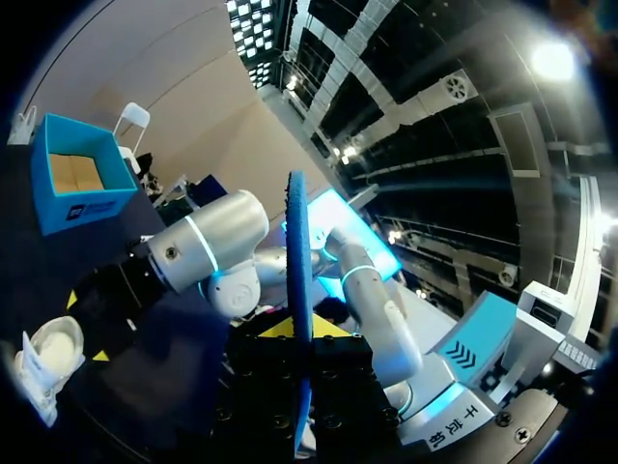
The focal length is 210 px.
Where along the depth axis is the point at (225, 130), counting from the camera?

207.4 centimetres.

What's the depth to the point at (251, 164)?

213.3 centimetres.

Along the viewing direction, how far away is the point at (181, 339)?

49.5 centimetres.

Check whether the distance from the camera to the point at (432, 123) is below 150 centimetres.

No.

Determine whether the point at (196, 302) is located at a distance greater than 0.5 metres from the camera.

Yes.

